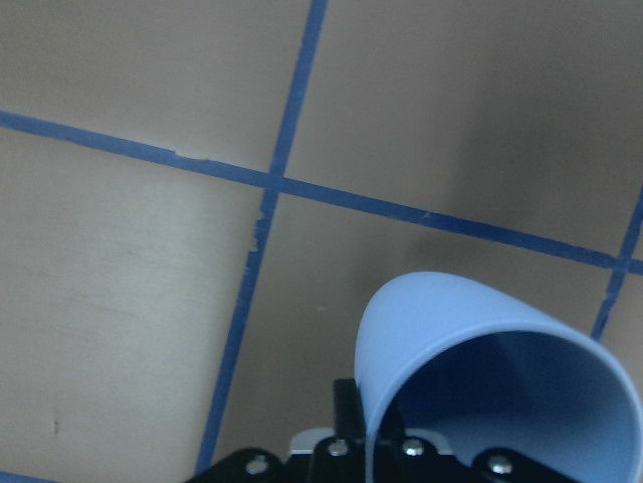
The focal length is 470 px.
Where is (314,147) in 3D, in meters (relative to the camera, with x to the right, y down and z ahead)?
(-0.006, -0.061, 0.297)

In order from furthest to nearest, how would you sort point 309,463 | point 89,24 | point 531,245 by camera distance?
point 531,245 > point 89,24 > point 309,463

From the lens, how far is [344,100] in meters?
0.293

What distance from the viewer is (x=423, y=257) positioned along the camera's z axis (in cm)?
31.0

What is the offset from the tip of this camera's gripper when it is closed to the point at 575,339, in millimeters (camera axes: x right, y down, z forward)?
(79, -22, 10)

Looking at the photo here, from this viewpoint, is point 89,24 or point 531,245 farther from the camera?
point 531,245

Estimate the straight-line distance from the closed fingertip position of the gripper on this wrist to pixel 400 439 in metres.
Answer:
0.043

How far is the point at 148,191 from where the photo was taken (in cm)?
29.6

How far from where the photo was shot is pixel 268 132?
0.294 meters

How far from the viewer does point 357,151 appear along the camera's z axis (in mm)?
298

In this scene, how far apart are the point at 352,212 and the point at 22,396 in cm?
25.3

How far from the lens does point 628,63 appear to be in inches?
11.71

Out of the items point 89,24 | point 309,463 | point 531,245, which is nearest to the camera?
point 309,463

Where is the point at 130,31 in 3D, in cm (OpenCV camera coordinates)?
(-11.8, -12.8, 28.3)

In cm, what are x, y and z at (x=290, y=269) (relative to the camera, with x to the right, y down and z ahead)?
(-2.2, 1.7, 30.7)

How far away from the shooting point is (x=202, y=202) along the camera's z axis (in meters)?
0.299

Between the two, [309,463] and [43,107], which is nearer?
[309,463]

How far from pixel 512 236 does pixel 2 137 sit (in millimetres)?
332

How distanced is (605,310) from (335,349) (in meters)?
0.188

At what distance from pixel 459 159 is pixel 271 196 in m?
0.124

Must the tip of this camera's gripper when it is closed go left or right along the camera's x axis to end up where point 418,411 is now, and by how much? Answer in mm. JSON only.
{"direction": "right", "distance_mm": 29}

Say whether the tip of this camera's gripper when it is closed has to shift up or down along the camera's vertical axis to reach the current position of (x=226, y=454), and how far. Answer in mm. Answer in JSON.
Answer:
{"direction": "down", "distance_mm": 89}

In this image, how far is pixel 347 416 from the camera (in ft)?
0.436

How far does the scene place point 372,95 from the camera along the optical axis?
0.964 ft

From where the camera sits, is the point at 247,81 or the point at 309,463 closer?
the point at 309,463

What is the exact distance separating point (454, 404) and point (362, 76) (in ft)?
0.649

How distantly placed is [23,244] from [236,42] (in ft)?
0.611
